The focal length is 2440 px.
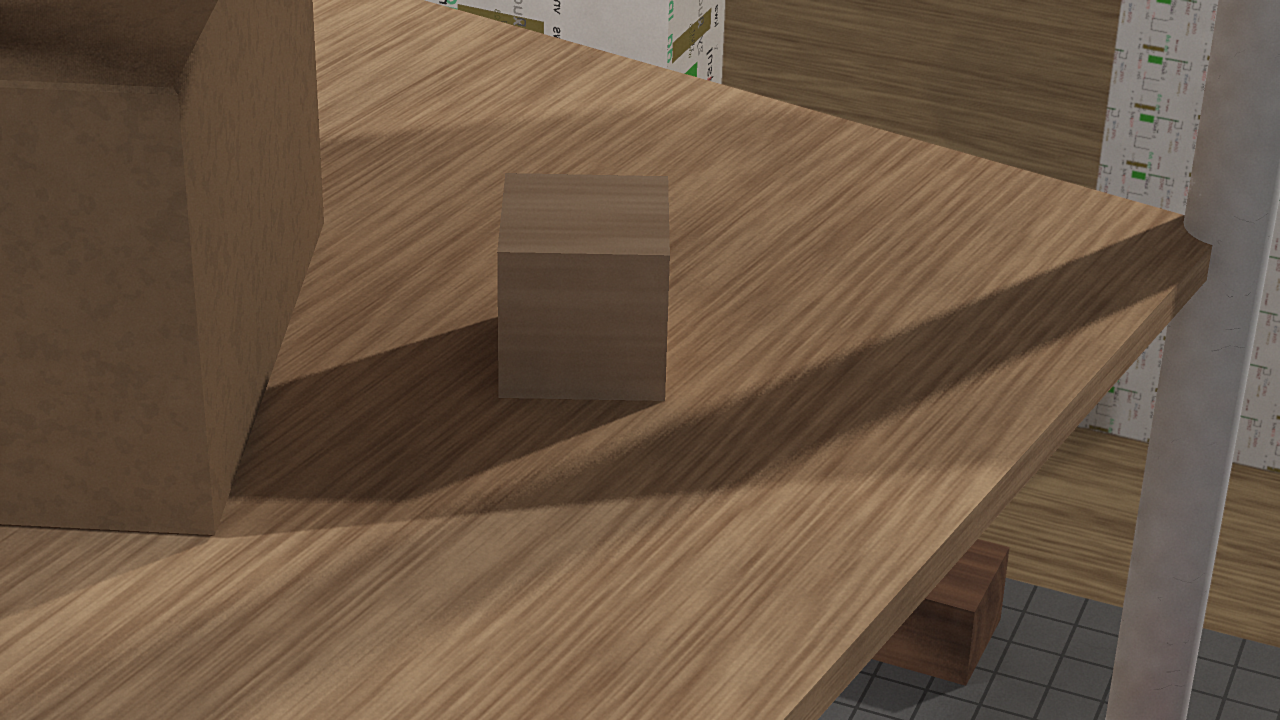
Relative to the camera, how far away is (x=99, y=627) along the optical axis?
37.6 cm

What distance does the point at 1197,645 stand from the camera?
54.6 cm

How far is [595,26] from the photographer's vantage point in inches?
24.16

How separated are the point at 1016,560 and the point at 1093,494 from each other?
0.459ft

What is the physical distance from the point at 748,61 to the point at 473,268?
2711 millimetres

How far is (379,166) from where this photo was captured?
51.1 centimetres

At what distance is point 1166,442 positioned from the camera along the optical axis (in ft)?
1.70

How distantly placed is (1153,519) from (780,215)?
0.11 meters

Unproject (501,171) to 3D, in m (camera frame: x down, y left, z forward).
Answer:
(-0.039, 0.029, 0.510)

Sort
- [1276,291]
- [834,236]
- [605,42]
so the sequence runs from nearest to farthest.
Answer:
[834,236]
[605,42]
[1276,291]

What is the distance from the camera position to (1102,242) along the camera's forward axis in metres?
0.49

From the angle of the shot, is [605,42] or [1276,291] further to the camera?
[1276,291]

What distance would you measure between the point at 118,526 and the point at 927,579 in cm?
13.2

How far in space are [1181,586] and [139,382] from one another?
252mm

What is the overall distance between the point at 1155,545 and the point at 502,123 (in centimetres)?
16.8

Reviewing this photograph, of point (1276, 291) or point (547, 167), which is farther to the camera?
point (1276, 291)

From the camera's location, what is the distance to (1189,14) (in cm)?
217.5

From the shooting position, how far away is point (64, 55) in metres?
0.36

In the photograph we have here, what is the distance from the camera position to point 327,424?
42.6 cm

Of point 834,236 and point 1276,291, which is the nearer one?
point 834,236

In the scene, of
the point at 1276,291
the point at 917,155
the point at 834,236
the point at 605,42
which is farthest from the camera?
the point at 1276,291

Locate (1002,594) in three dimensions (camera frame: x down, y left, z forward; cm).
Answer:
(6.5, -10.0, 67.6)

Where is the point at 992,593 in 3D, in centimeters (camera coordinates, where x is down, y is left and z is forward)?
(6.3, -9.5, 66.1)
